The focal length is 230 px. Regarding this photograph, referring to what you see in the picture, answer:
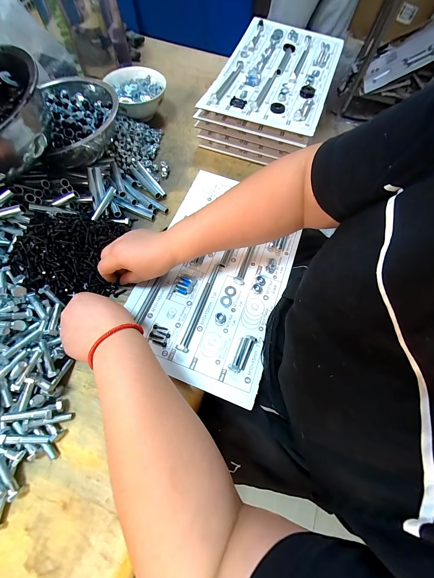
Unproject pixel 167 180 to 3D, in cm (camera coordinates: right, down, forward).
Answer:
(-10.5, -23.0, 48.1)

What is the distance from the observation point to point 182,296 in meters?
0.377

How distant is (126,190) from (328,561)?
52.5 centimetres

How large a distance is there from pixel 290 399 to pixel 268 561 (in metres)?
0.105

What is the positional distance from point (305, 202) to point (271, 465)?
381 millimetres

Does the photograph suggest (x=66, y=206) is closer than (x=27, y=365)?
No

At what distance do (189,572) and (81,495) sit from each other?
21.8cm

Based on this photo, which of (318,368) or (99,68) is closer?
(318,368)

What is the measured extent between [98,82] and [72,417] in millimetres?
591

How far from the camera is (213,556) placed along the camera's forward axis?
0.473 ft

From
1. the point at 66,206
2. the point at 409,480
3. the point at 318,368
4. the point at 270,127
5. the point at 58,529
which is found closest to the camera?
the point at 409,480

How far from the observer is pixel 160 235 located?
0.315 m

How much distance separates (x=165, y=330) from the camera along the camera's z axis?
35.3 centimetres

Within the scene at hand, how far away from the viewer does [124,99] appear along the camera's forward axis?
0.497 meters

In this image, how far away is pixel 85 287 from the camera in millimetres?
368

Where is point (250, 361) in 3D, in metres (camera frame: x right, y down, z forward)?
(0.050, 0.109, 0.339)

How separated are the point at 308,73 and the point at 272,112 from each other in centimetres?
18.4

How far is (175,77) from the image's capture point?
0.640m

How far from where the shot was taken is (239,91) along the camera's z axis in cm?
48.7

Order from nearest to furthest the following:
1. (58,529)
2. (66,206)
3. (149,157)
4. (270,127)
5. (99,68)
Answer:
(58,529)
(66,206)
(270,127)
(149,157)
(99,68)

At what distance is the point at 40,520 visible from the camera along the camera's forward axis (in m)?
0.268

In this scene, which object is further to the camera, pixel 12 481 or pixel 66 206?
pixel 66 206

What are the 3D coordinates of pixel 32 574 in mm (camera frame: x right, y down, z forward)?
(-205, 317, 250)
